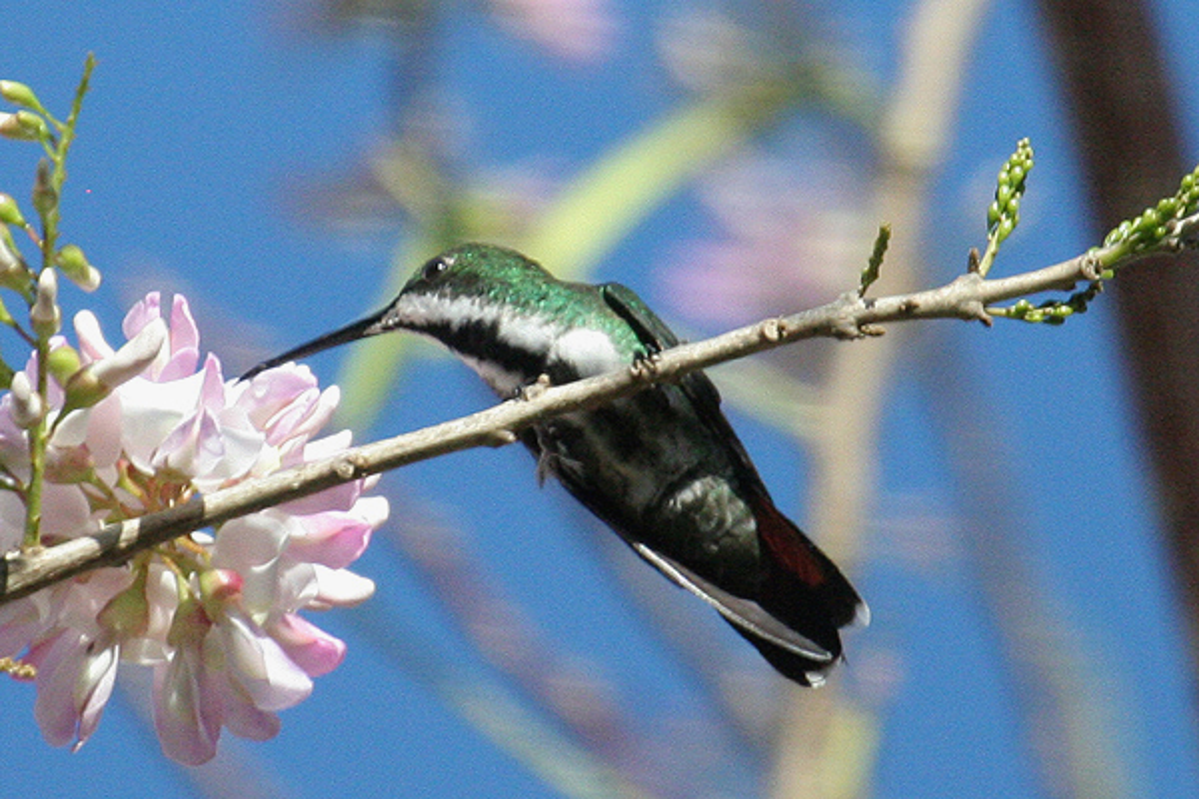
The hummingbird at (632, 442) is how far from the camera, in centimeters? 42.1 cm
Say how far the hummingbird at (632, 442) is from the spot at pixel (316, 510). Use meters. 0.127 m
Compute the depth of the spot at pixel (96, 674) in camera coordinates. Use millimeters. 298 mm
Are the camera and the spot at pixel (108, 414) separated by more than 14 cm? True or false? True
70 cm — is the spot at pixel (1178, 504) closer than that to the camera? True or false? True
